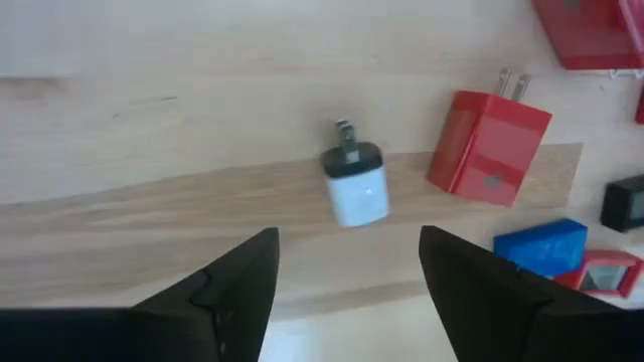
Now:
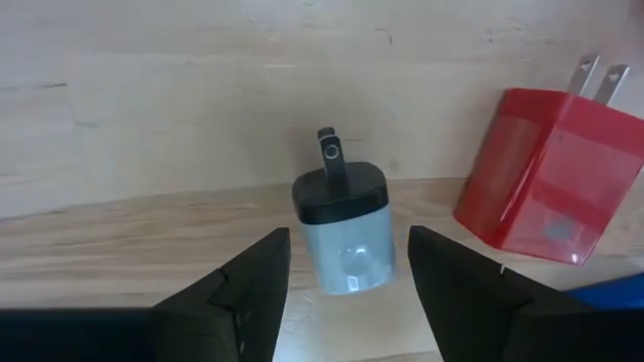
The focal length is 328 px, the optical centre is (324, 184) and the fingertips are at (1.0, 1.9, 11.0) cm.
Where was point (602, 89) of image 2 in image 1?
[516, 90]
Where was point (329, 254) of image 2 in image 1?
[344, 199]
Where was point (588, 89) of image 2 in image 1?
[506, 91]
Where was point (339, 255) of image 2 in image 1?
[351, 199]
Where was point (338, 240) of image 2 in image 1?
[350, 189]
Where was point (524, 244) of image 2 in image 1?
[471, 193]
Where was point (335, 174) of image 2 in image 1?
[349, 149]
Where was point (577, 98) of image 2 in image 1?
[493, 97]
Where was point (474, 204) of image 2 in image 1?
[439, 169]
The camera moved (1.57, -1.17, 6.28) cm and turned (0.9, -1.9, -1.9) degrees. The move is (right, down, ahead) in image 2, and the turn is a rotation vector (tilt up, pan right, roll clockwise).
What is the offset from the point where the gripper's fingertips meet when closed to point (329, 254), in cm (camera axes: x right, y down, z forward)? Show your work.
Same point in image 1: (344, 199)
Lens distortion: small
With the camera's turn undone = (344, 199) rotated by (-0.9, 1.9, 1.9) degrees = (354, 205)
Parallax in y = 205 - 254 = -49 px
Pixels from centre = 205 - 184 = 21 px
Depth = (focal length * move down - pixels from centre * move ahead) / parallax = (328 * (-1.17) - 21 * 6.28) / (-49) = (-383.76 - 131.88) / (-49) = -515.64 / (-49) = 10.5 cm
Right of the camera = (x - centre x) * depth / focal length = (329 - 324) * 10.5 / 328 = 0.2 cm
Down from the camera = (y - centre y) * depth / focal length = (254 - 184) * 10.5 / 328 = 2.2 cm
Offset = (right, down, depth) - fingertips = (0.2, 2.2, 10.5) - (1.0, 1.9, 11.0) = (-0.8, 0.3, -0.5) cm
Would closing now pinch that exact spot? yes
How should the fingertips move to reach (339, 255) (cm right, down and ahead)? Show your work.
Same point in image 1: (351, 199)
Lens distortion: small
With the camera's turn undone = (351, 199) rotated by (-0.9, 1.9, 1.9) degrees = (361, 205)
Parallax in y = 205 - 255 = -50 px
Pixels from centre = 205 - 184 = 21 px
Depth = (focal length * move down - pixels from centre * move ahead) / parallax = (328 * (-1.17) - 21 * 6.28) / (-50) = (-383.76 - 131.88) / (-50) = -515.64 / (-50) = 10.3 cm
Right of the camera = (x - centre x) * depth / focal length = (339 - 324) * 10.3 / 328 = 0.5 cm
Down from the camera = (y - centre y) * depth / focal length = (255 - 184) * 10.3 / 328 = 2.2 cm
Offset = (right, down, depth) - fingertips = (0.5, 2.2, 10.3) - (1.0, 1.9, 11.0) = (-0.5, 0.3, -0.7) cm
Would closing now pinch that exact spot? yes
